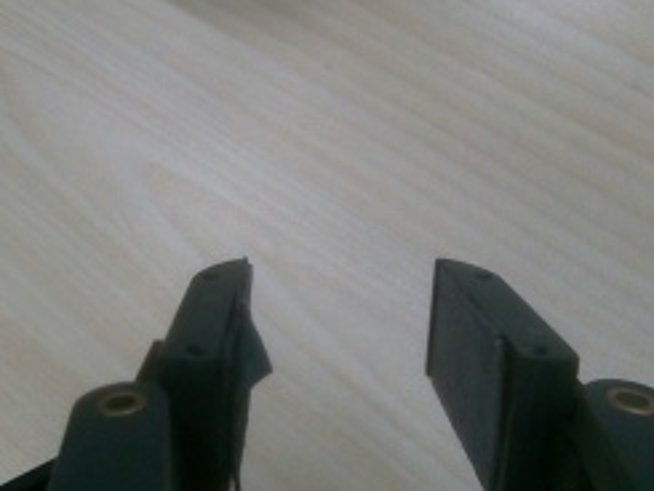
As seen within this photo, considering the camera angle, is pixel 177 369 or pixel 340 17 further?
pixel 340 17

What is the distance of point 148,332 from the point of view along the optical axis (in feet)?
0.556

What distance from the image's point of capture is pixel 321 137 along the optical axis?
189mm

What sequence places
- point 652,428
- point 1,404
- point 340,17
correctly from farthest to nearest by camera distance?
point 340,17
point 1,404
point 652,428

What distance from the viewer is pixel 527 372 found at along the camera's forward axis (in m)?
0.073

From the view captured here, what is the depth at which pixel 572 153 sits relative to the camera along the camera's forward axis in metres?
0.185

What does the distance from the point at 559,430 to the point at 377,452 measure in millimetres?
91

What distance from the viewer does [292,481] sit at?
0.155 meters

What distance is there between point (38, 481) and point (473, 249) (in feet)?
0.453

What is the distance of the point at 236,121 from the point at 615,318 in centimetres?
12.9

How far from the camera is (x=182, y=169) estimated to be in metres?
0.186

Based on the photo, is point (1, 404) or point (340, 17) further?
point (340, 17)

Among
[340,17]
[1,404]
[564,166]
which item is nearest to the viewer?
[1,404]

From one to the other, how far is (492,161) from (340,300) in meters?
0.065

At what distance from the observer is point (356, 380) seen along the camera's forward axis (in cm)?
16.4

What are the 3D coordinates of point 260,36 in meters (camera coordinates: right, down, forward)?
(-0.023, -0.072, 0.202)

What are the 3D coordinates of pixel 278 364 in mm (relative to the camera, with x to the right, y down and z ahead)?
(-14, 34, 166)

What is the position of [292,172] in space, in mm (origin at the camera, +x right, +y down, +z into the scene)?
(-11, -23, 185)

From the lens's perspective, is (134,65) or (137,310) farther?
(134,65)

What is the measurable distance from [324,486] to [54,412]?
8.1 centimetres

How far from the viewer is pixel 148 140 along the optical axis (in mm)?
190

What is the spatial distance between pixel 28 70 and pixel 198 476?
0.591 ft

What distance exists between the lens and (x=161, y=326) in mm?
170
